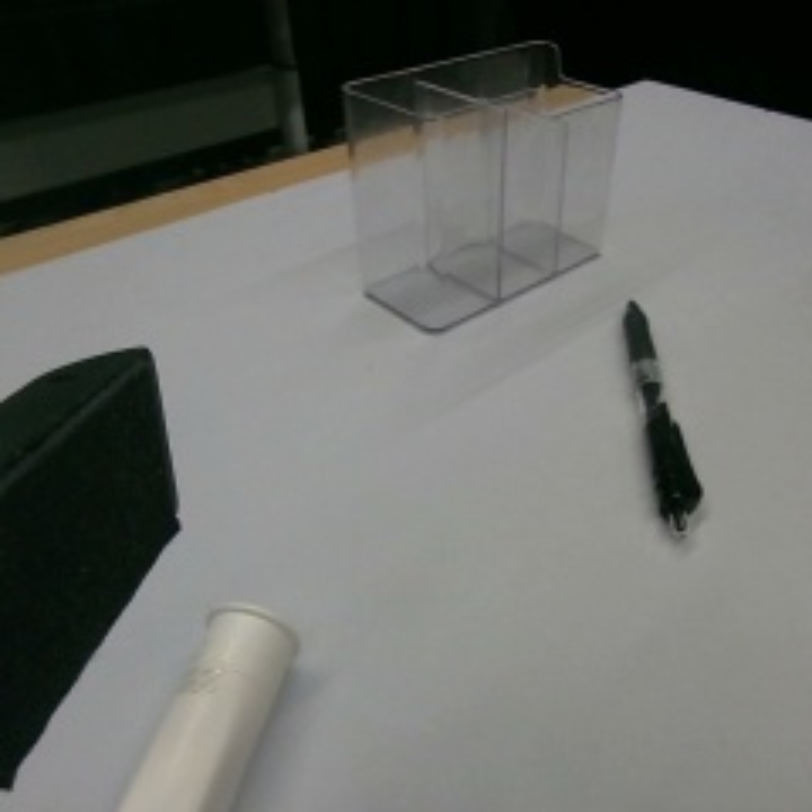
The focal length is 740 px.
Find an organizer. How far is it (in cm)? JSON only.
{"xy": [482, 133], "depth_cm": 30.4}
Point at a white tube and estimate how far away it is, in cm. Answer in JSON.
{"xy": [191, 769], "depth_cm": 16.8}
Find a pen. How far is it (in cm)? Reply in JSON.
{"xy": [674, 482], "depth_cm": 25.6}
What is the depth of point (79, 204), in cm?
196.8
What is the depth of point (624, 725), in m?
0.196
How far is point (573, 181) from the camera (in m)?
0.362
